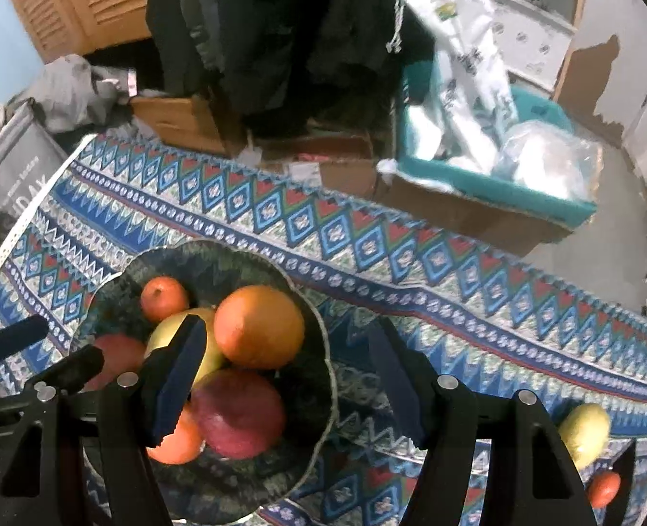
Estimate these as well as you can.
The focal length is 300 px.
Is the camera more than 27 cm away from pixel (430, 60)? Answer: yes
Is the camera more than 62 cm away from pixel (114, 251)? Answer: no
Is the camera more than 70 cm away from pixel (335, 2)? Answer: no
